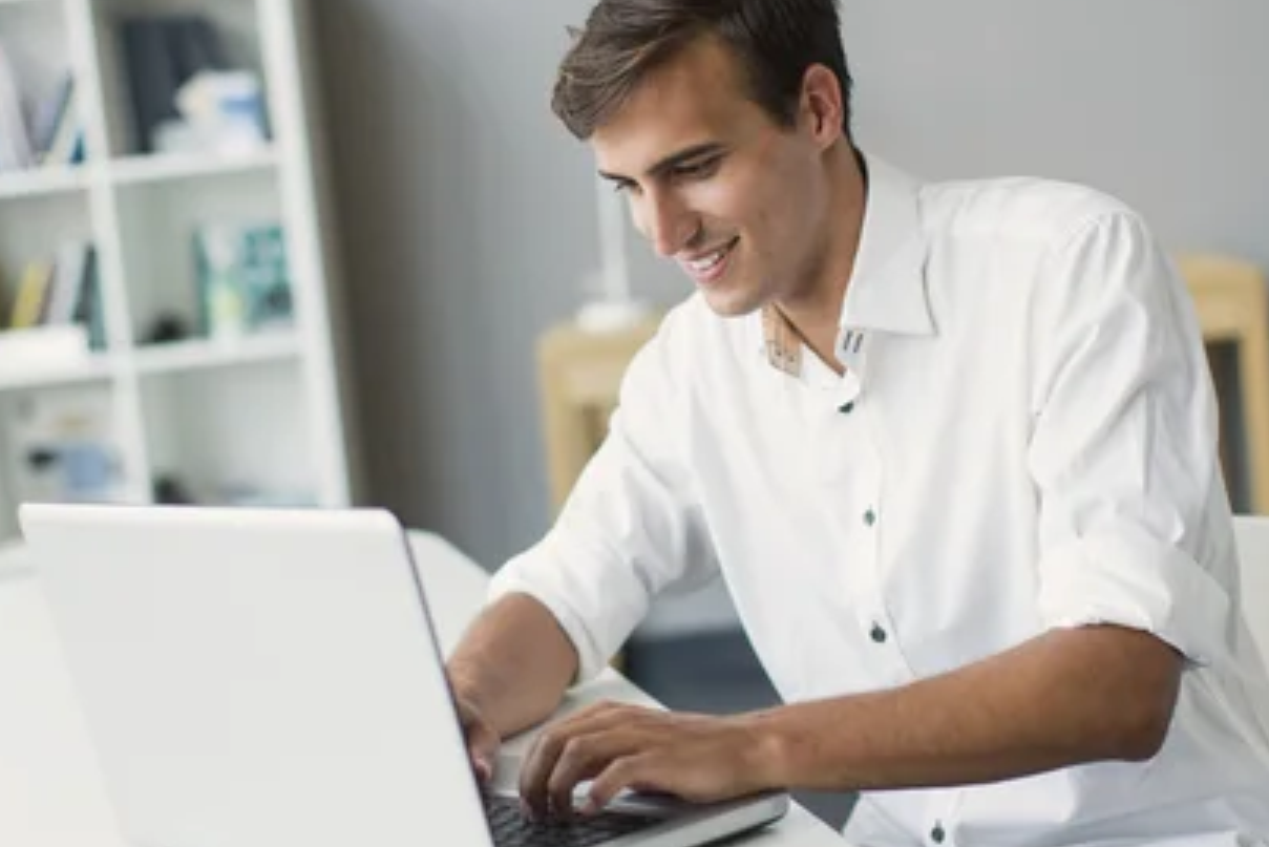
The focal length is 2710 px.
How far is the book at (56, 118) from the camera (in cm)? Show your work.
Edges: (64, 72), (71, 153)
Real size ~ 15.2 cm
Apparent size = sqrt((71 - 64)**2 + (153 - 72)**2) = 81 px
Depth = focal length * real size / apparent size = 2710 * 15.2 / 81 = 508.5 cm
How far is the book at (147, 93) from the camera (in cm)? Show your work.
Edges: (133, 17), (153, 150)
Real size ~ 24.9 cm
Apparent size = sqrt((153 - 133)**2 + (150 - 17)**2) = 134 px
Depth = focal length * real size / apparent size = 2710 * 24.9 / 134 = 503.6 cm
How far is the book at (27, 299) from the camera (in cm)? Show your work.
Edges: (38, 261), (23, 328)
Real size ~ 12.9 cm
Apparent size = sqrt((38 - 23)**2 + (328 - 261)**2) = 69 px
Depth = focal length * real size / apparent size = 2710 * 12.9 / 69 = 506.7 cm
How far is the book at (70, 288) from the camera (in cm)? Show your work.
Edges: (76, 240), (61, 324)
Real size ~ 16.0 cm
Apparent size = sqrt((76 - 61)**2 + (324 - 240)**2) = 85 px
Depth = focal length * real size / apparent size = 2710 * 16.0 / 85 = 510.1 cm
